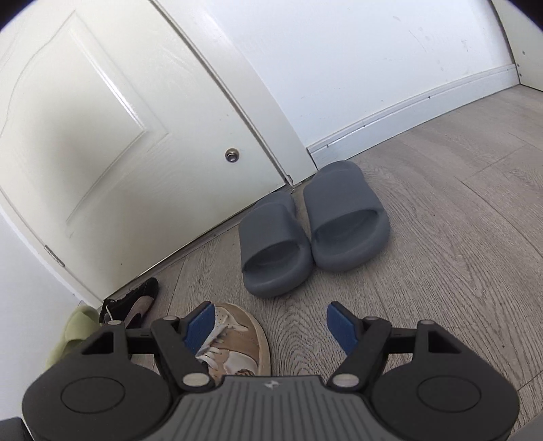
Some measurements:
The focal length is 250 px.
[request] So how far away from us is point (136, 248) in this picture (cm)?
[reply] Around 62.7 cm.
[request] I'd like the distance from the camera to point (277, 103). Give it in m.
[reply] Maybe 0.431 m.
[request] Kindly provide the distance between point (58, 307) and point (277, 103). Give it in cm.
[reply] Roughly 95.8 cm.
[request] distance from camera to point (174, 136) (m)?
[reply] Maybe 0.461 m.
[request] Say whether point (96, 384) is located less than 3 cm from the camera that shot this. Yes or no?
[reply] No
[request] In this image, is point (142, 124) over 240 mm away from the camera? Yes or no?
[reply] Yes
